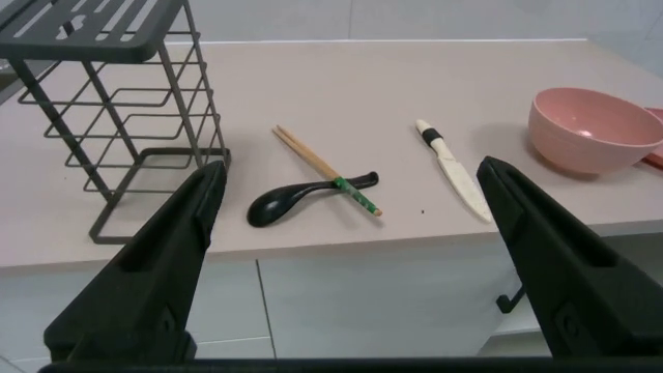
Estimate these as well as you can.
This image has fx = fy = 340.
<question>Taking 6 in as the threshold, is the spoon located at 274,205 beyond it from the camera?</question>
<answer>yes</answer>
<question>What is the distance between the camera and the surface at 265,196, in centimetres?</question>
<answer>37.0 cm</answer>
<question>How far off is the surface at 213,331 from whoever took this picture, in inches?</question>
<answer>18.8 in</answer>
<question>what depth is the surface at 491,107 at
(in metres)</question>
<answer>0.585 m</answer>
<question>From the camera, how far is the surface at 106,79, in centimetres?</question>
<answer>63.1 cm</answer>
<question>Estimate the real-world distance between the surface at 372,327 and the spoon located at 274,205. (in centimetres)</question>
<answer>28.6 cm</answer>
